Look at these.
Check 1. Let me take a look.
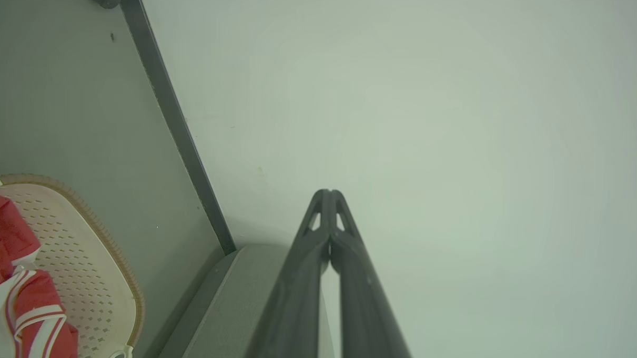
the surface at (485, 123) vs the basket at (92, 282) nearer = basket at (92, 282)
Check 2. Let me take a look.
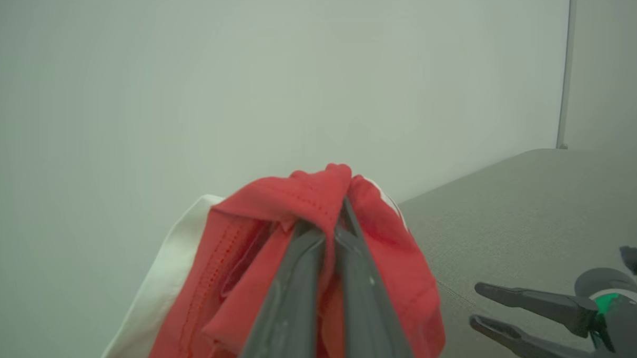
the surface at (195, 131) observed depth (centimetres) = 51.4
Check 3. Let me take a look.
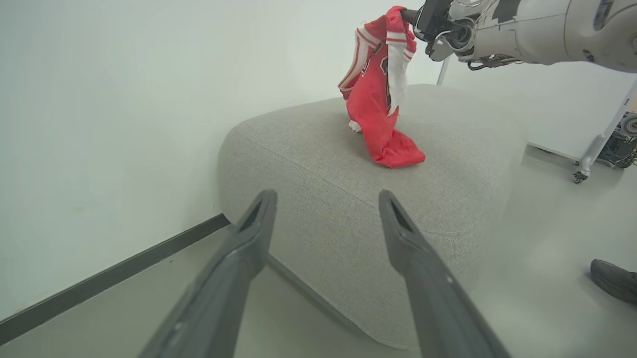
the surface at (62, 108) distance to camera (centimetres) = 37.2
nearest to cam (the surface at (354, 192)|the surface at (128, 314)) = surface at (354, 192)
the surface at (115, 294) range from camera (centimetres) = 53.4
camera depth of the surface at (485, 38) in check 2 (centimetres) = 83.2
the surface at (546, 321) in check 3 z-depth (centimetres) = 55.9
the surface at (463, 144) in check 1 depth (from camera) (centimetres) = 53.8
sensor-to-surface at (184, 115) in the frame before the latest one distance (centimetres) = 49.6
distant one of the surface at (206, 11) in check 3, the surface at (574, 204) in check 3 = surface at (574, 204) in check 3
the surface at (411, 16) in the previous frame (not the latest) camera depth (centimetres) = 67.4
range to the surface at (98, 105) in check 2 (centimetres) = 42.8
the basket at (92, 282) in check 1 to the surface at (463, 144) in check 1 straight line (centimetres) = 69.2
